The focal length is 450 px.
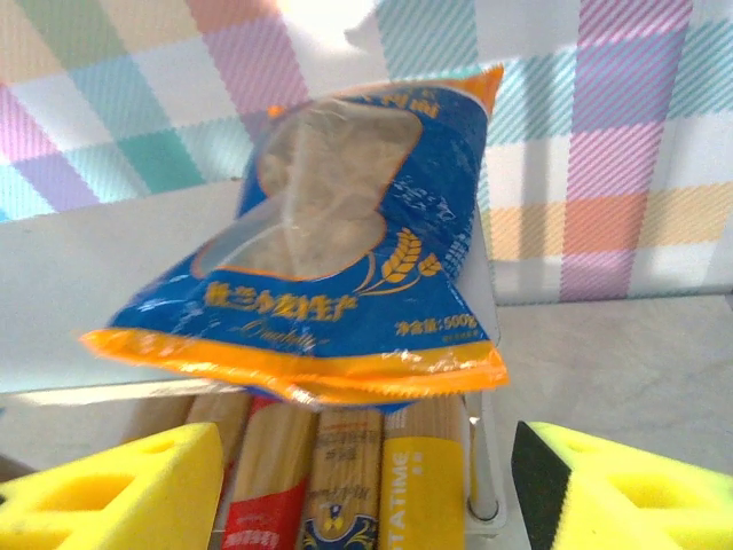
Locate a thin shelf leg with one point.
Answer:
(487, 460)

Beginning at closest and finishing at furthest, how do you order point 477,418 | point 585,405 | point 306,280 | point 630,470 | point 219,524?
point 630,470 < point 306,280 < point 477,418 < point 219,524 < point 585,405

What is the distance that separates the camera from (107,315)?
300 millimetres

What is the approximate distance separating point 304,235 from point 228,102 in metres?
0.347

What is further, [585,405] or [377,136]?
[585,405]

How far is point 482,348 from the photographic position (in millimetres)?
185

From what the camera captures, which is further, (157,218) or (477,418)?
(157,218)

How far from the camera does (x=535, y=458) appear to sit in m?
0.082

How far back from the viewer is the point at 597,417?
0.511 meters

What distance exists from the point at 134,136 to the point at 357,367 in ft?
1.629

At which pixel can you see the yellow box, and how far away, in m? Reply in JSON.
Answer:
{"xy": [424, 482], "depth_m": 0.419}

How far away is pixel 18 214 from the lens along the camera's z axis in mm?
674

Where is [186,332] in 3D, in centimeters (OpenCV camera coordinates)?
(-7.6, 2.4, 19.4)

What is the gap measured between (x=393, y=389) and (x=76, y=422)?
72.1 cm

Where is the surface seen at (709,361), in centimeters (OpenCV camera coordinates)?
(40.9, 10.0, 52.4)

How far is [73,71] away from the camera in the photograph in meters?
0.492

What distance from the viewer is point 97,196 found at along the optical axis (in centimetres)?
62.4

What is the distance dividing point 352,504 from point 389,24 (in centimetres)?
44.8

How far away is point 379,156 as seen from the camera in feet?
0.819
